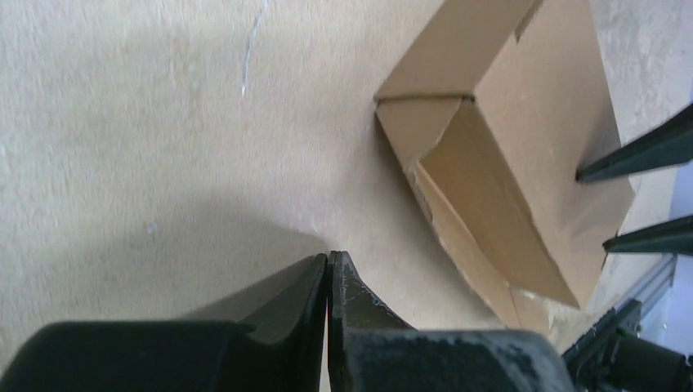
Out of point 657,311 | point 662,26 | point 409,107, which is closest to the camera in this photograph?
point 409,107

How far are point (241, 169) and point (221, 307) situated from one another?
51 mm

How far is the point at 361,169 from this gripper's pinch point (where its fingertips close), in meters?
0.041

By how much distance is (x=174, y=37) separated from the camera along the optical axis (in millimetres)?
106

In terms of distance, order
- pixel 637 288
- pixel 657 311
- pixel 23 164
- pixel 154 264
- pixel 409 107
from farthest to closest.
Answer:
pixel 657 311
pixel 637 288
pixel 409 107
pixel 154 264
pixel 23 164

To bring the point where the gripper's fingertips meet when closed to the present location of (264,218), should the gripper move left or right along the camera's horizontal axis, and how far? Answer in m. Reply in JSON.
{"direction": "left", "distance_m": 0.025}

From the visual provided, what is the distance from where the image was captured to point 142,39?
0.101 m

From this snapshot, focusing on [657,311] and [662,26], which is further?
[657,311]

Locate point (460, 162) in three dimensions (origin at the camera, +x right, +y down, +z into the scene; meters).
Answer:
(0.047, -0.016, 0.151)

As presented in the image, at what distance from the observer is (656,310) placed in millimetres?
548

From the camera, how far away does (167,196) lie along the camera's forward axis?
0.367 ft

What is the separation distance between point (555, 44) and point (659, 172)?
1.480ft

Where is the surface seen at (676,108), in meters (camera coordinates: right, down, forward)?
(0.427, -0.120, 0.457)

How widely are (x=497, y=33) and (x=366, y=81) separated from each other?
5.4cm

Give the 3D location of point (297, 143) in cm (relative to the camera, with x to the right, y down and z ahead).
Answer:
(-2.1, -2.2, 13.6)

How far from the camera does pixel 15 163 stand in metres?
0.089

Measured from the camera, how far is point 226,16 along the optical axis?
0.373 feet

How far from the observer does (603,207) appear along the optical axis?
20.6 cm

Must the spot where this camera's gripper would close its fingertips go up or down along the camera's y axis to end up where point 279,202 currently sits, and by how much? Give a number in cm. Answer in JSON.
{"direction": "up", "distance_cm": 2.3}

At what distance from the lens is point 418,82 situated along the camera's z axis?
0.459 feet

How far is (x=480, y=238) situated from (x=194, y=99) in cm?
15.7

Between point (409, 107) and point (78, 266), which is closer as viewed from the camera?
point (78, 266)

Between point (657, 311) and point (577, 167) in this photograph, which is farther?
point (657, 311)

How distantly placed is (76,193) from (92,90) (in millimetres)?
29

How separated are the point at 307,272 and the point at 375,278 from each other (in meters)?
0.065

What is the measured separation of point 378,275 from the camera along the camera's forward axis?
17.5 centimetres

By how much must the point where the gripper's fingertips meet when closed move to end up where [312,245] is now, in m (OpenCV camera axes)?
(-0.009, -0.005, 0.000)
